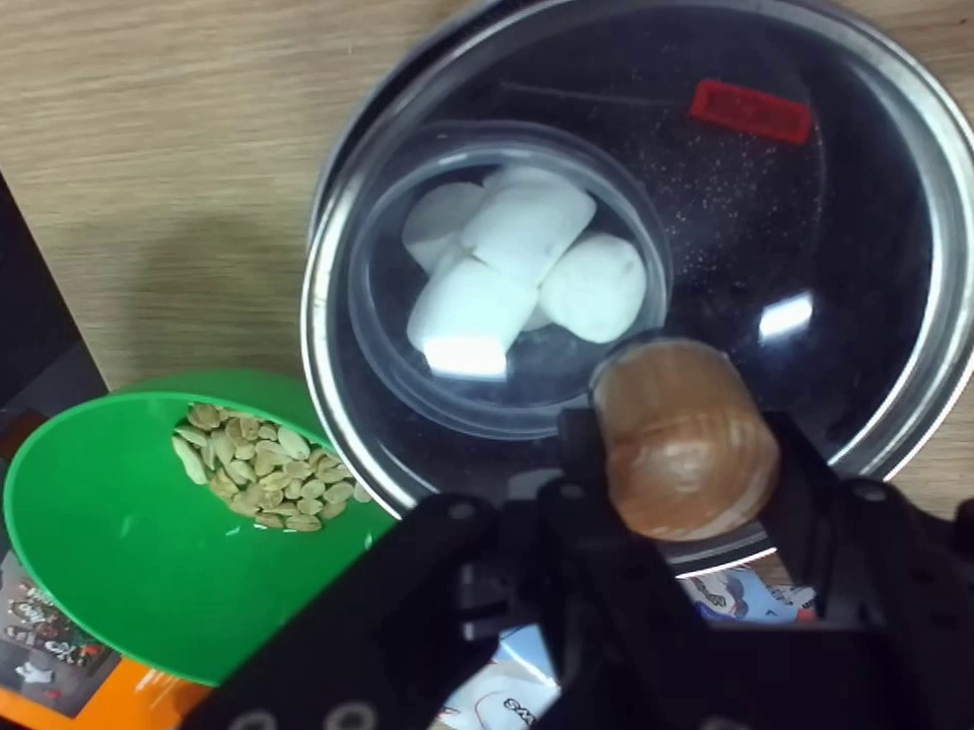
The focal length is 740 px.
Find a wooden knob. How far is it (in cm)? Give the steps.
Pixel: (692, 459)
Endpoints: (670, 339), (705, 537)
Span in pixels = √((705 - 670)² + (537 - 339)²) = 201 px
Physical span ≈ 4.4 cm
Distance from the camera = focal length · physical span / span in pixels = 740 · 4.4 / 201 = 16.2 cm
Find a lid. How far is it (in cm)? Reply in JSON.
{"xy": [764, 148], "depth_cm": 18.6}
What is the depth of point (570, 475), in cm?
13.5
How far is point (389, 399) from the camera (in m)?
0.203
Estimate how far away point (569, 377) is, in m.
0.210
